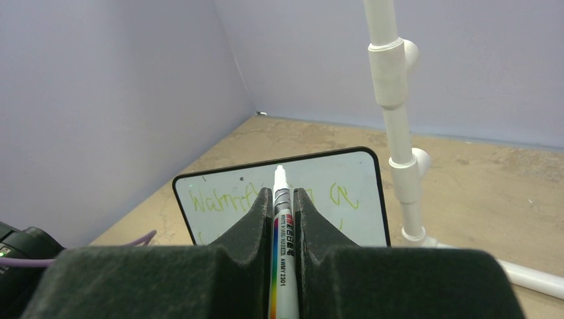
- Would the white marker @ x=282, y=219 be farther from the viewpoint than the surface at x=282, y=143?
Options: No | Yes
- No
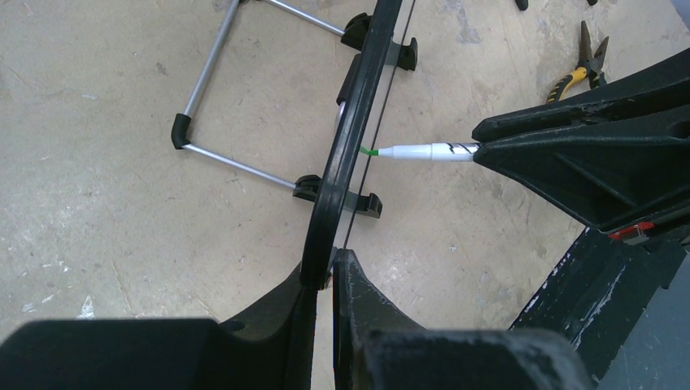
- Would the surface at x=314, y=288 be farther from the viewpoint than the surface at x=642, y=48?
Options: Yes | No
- No
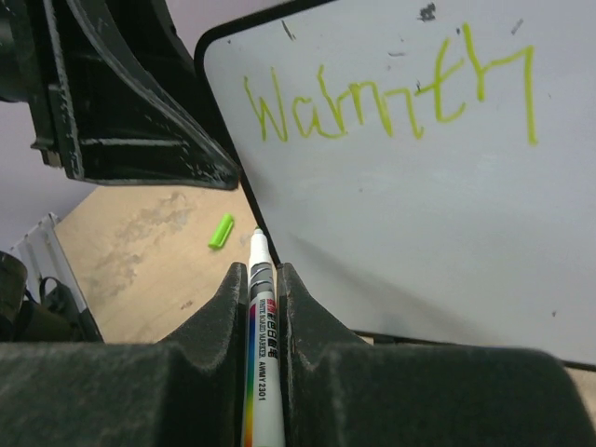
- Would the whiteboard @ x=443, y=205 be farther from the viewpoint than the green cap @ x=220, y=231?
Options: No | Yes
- No
